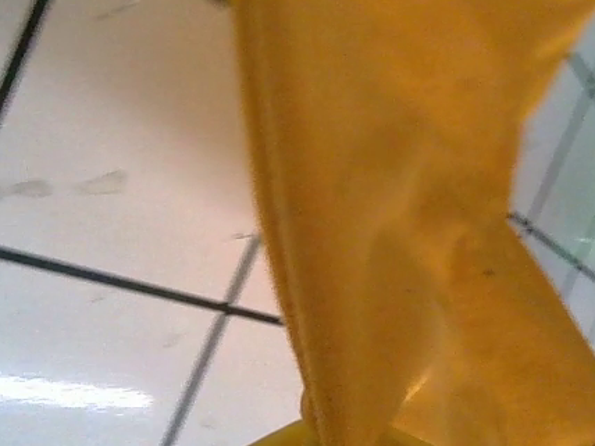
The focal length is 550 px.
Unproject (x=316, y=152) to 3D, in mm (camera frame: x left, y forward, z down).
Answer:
(-7, 193, -25)

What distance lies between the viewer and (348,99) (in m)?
0.208

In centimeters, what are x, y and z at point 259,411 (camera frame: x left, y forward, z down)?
(1.7, 24.8, 8.6)

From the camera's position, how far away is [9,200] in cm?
16.2

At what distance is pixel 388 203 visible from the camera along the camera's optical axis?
217 mm

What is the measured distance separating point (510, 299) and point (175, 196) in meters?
0.141

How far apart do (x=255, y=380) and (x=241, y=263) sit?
5.8 cm

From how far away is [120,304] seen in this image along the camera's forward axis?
0.191 m

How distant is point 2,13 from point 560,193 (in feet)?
1.098

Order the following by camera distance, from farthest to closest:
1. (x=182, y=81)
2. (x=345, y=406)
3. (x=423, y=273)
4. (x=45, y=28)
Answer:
(x=423, y=273)
(x=182, y=81)
(x=45, y=28)
(x=345, y=406)

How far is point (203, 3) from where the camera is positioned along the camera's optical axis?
0.179 metres

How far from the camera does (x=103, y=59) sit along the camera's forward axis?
0.167 m

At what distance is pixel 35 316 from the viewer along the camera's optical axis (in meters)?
0.175

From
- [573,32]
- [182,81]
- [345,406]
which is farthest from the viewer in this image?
[573,32]

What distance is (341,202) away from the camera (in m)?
0.196

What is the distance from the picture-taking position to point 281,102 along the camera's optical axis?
0.611 feet

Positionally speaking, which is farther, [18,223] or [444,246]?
[444,246]

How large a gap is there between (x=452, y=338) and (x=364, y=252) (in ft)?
0.186

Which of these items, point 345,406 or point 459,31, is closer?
point 345,406

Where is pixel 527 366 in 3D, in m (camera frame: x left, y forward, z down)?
(-0.092, 0.211, 0.057)

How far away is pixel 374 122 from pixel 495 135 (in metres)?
0.092

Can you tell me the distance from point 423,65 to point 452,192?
0.058m

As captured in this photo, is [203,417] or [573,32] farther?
[573,32]
